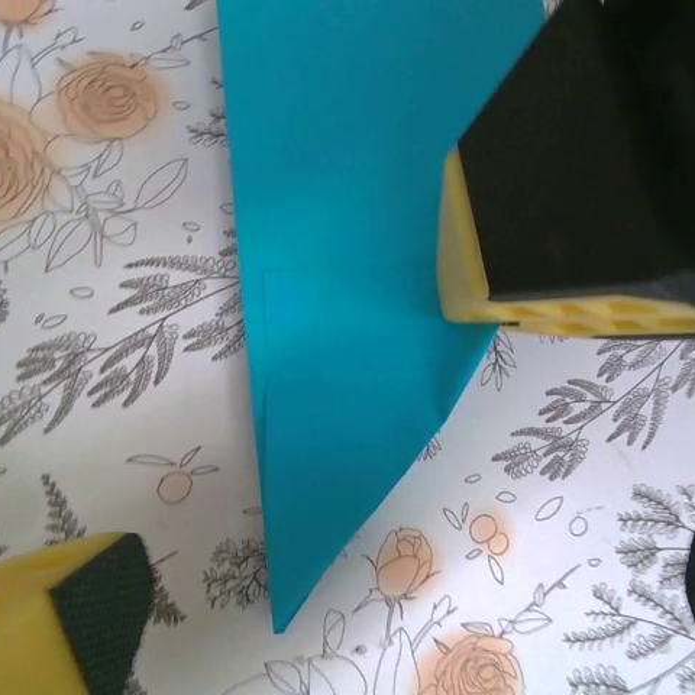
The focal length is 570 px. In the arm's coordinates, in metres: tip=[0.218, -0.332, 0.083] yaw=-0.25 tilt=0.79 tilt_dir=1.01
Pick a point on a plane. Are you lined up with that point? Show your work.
Plane: pixel (351, 246)
Where the gripper would land if lowered vertically: (344, 540)
Offset right in the picture ≈ -0.001 m
Offset up in the picture ≈ 0.085 m
Picture right, in the arm's axes = (cos(yaw), sin(yaw)) = (cos(-0.25), sin(-0.25)) = (0.969, -0.247)
Picture up, in the arm's axes = (-sin(yaw), cos(yaw)) = (0.247, 0.969)
Move = offset right × picture right + offset up × picture up = -0.001 × (0.969, -0.247) + 0.085 × (0.247, 0.969) = (0.020, 0.083) m
New position = tip + move = (0.218, -0.332) + (0.020, 0.083) = (0.238, -0.249) m
Distance to move = √(0.020² + 0.083²) = 0.085 m
Lined up (within 0.02 m)? 0.085 ≥ 0.02, so no
